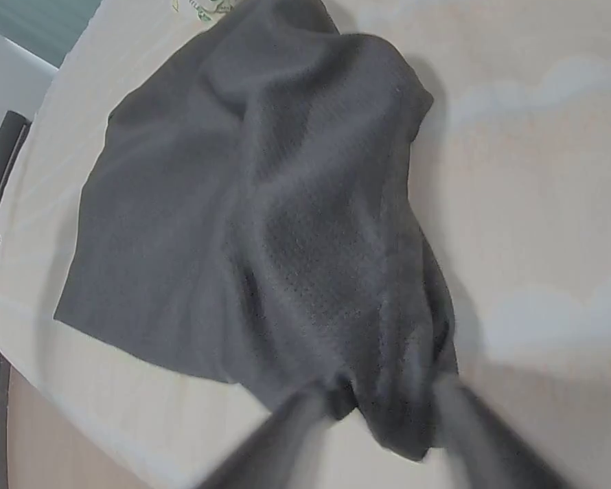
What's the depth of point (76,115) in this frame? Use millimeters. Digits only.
576
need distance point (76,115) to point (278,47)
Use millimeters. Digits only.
579
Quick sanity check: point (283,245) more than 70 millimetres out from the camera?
Yes.
